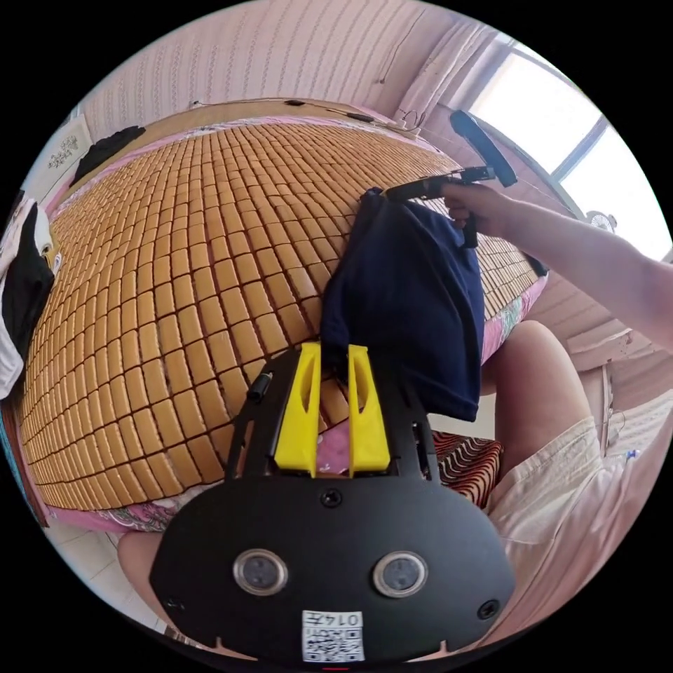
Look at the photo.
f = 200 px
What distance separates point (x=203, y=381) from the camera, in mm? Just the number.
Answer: 140
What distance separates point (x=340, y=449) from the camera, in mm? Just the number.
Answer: 152
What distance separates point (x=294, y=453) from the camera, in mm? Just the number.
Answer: 62
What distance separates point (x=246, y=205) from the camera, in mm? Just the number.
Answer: 213
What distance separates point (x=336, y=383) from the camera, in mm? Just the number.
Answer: 171
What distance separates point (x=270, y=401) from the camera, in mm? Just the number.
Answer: 80
